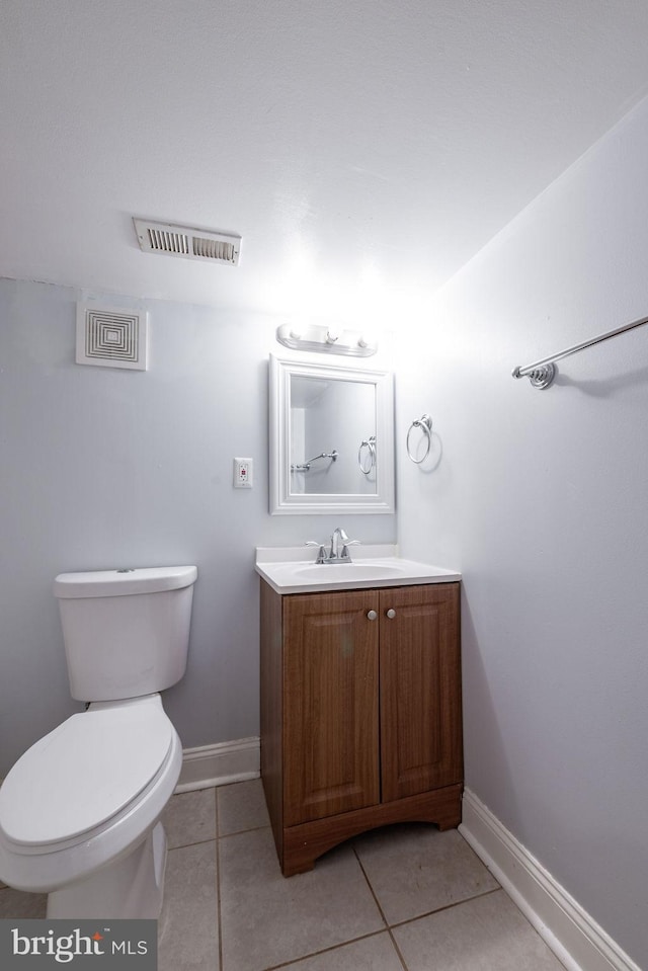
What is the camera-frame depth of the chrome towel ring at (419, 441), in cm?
161.1
